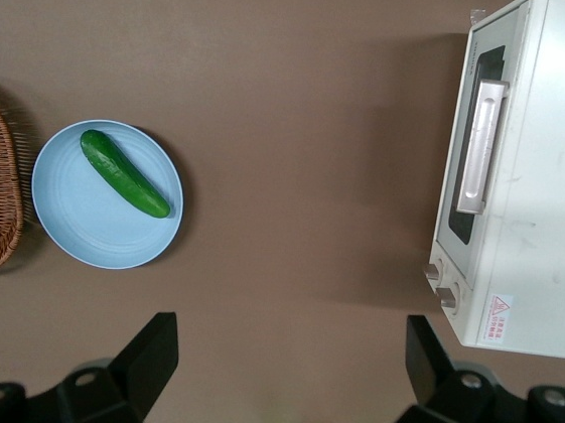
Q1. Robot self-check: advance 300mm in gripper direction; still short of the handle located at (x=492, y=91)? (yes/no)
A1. No.

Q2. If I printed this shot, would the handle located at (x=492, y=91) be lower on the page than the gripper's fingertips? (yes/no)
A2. No.

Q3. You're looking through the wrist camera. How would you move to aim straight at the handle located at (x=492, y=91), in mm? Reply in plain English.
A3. Aiming the tool tip at the handle located at (x=492, y=91) without moving forward requires 171mm right and 112mm up.

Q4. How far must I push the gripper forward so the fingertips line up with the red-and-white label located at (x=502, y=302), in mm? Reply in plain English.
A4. In the gripper's forward direction, the gap from the tips to the red-and-white label located at (x=502, y=302) measures 229mm.

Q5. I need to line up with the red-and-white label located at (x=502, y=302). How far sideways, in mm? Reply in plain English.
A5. The lateral move that lines the hand up with the red-and-white label located at (x=502, y=302) is 191mm right.

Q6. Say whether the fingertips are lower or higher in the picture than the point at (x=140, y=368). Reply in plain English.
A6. The fingertips are higher in the picture.

